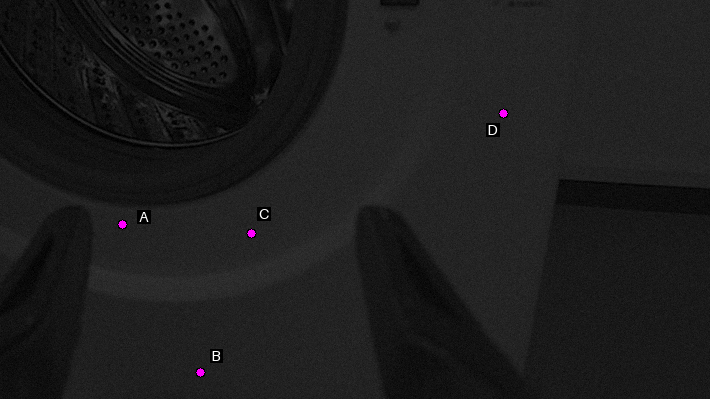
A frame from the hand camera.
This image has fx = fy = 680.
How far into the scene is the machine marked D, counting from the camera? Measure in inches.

about 16.6 in

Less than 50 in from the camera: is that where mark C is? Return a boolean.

true

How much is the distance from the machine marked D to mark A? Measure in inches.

about 11.7 in

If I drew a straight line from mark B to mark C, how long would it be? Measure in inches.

about 5.8 in

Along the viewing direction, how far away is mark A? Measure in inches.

about 20.7 in

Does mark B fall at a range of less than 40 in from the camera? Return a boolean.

true

